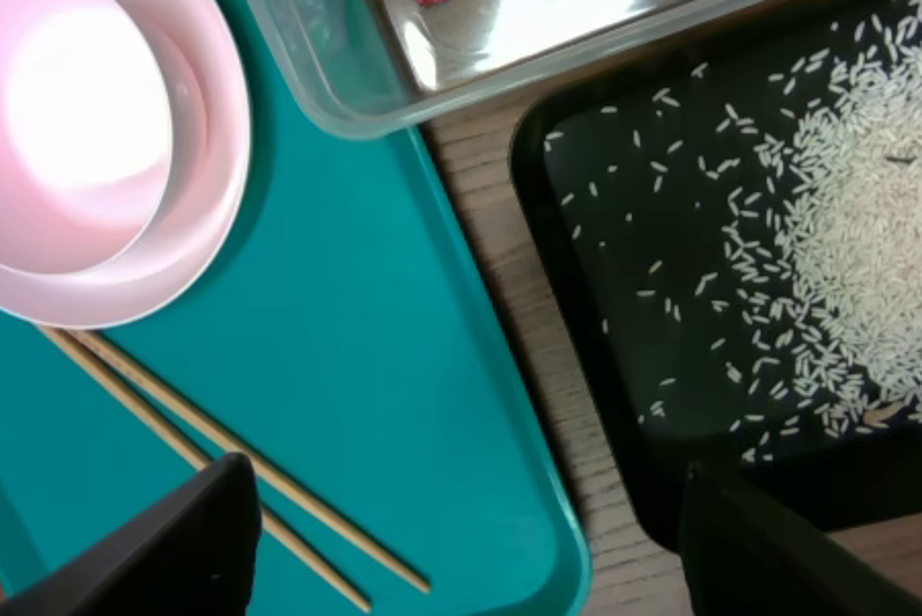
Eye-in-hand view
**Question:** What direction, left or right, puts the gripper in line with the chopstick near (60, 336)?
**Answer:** left

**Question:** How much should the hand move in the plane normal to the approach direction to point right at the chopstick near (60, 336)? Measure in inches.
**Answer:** left: 7.9 in; down: 4.0 in

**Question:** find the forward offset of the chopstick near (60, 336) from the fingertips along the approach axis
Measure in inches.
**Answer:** ~7.9 in

